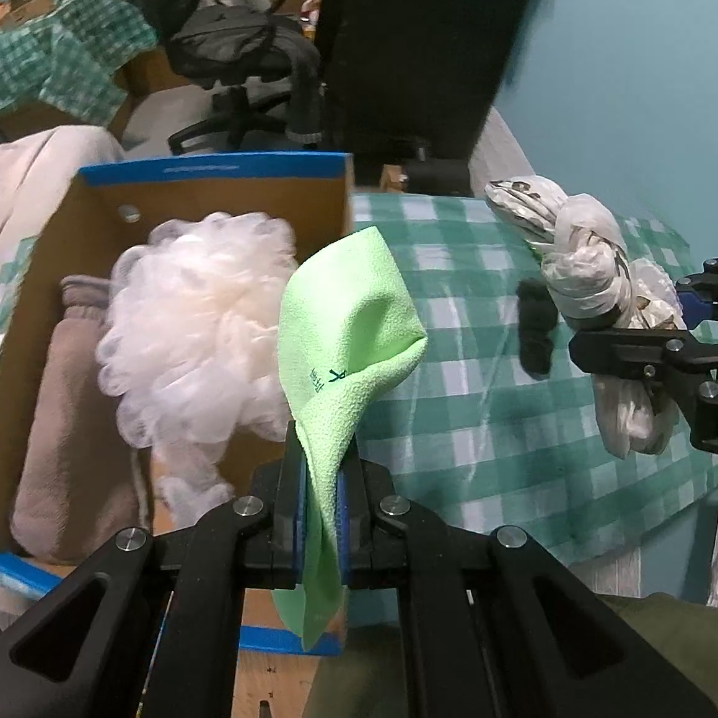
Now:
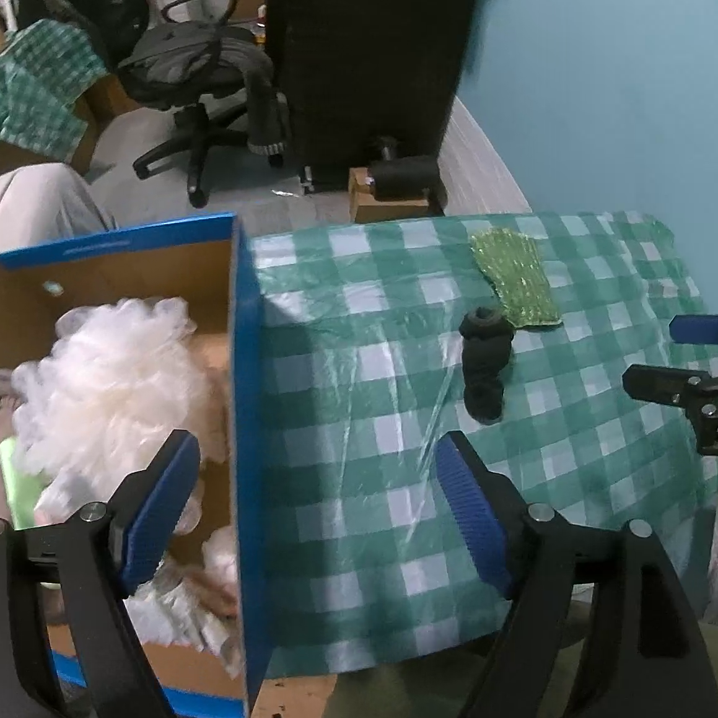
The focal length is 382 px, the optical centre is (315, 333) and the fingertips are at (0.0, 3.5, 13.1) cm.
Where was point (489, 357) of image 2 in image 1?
[542, 317]
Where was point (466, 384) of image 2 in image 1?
[521, 340]
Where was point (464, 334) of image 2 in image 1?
[521, 296]
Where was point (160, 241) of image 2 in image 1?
[268, 170]
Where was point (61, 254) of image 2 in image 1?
[158, 172]
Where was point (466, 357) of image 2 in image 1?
[522, 316]
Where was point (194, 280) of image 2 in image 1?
[293, 216]
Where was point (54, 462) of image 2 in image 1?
[156, 347]
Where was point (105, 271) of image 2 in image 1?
[198, 199]
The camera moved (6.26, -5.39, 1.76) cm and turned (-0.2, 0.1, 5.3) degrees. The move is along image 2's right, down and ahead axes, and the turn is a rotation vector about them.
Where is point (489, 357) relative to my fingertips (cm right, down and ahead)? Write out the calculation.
Match in image 1: (542, 317)
Lens distortion: too large to triangulate
Estimated depth ≈ 27.6 cm
Right of the camera ≈ 13.6 cm
Down from the camera ≈ 1.9 cm
Offset = (right, down, depth) - fingertips = (13.6, 1.9, 27.6) - (0.0, 3.5, 13.1) = (13.6, -1.6, 14.5) cm
Between the fingers? no
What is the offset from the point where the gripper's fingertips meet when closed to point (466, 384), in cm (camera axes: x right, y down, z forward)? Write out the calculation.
Match in image 1: (521, 340)
Lens distortion: too large to triangulate
Estimated depth ≈ 29.1 cm
Right of the camera ≈ 12.3 cm
Down from the camera ≈ 4.1 cm
Offset = (right, down, depth) - fingertips = (12.3, 4.1, 29.1) - (0.0, 3.5, 13.1) = (12.3, 0.6, 16.0) cm
Between the fingers? no
